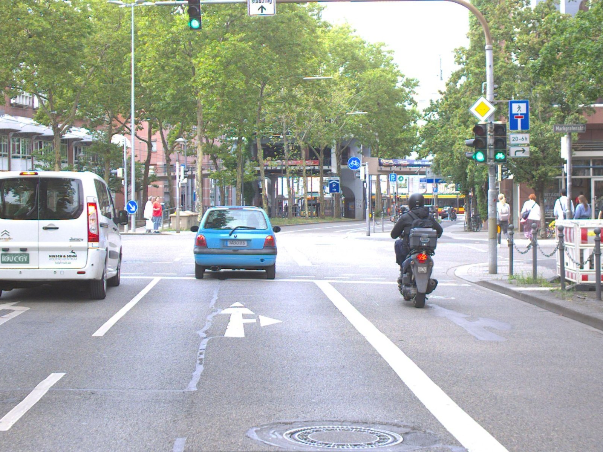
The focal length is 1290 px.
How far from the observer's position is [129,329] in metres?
15.1

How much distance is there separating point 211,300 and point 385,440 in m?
11.3

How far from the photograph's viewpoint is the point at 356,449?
8154 mm

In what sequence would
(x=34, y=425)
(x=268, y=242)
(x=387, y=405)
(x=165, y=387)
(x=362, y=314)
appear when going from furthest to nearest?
(x=268, y=242)
(x=362, y=314)
(x=165, y=387)
(x=387, y=405)
(x=34, y=425)

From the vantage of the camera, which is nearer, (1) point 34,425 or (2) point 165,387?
(1) point 34,425

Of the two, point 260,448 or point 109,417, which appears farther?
point 109,417

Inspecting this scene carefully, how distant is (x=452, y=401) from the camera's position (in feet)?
32.8

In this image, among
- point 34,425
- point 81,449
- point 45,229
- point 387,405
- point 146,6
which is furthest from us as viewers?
point 146,6

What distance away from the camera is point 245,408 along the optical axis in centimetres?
966

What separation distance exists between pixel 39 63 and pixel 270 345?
204 ft

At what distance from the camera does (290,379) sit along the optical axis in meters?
11.2

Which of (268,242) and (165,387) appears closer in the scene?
(165,387)

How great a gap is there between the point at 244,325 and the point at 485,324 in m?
3.07

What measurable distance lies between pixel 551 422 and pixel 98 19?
2579 inches

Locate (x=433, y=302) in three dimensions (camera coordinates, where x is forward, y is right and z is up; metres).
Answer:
(17.82, 1.82, -1.04)

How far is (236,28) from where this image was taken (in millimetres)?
67866

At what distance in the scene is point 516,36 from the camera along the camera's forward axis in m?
59.0

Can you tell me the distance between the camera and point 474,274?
27155 millimetres

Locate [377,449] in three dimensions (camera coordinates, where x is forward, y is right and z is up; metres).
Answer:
(8.17, 0.48, -1.40)

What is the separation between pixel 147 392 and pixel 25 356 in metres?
2.65

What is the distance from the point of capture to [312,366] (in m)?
12.1

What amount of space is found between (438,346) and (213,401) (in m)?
4.49

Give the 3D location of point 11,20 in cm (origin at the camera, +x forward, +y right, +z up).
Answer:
(6776, -1530, 1074)
